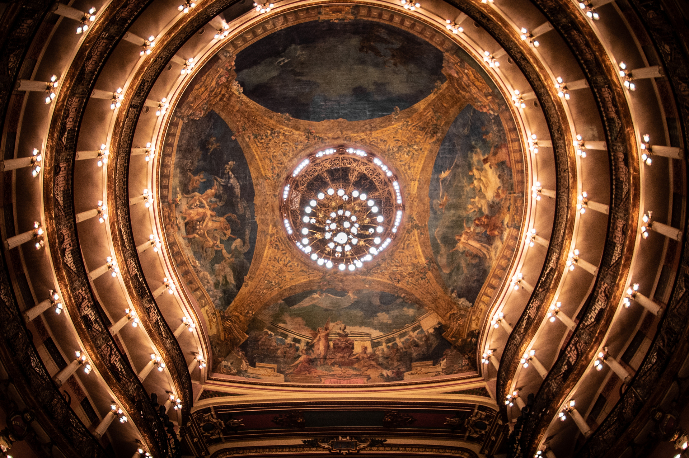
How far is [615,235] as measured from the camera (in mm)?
13891

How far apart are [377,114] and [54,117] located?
12979mm

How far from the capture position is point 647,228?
12742 millimetres

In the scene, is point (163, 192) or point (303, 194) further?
point (303, 194)

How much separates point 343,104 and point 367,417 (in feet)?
43.8

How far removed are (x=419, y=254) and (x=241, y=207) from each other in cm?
848

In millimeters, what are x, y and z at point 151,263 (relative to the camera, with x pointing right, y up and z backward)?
(-7545, -1359, -18453)

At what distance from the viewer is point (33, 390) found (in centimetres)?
1192

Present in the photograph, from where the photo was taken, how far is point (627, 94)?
40.5 feet

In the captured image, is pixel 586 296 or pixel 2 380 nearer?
pixel 2 380

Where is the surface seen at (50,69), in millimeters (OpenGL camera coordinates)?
(-7617, 4127, -12242)

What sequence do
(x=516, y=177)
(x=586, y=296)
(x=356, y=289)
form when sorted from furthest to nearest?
1. (x=356, y=289)
2. (x=516, y=177)
3. (x=586, y=296)

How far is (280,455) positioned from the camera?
18328mm

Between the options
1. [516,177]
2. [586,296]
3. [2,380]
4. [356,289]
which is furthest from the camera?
[356,289]

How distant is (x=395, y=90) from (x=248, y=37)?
660cm

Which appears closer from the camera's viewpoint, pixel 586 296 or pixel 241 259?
pixel 586 296

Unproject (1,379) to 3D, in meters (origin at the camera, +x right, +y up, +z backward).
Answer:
(-8.24, -3.62, -11.37)

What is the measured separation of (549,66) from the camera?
1476cm

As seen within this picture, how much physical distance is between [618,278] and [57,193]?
16.5 meters

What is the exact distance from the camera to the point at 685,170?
11867 mm

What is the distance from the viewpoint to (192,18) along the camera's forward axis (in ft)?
49.6

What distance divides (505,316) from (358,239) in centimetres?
772

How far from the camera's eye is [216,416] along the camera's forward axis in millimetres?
18078
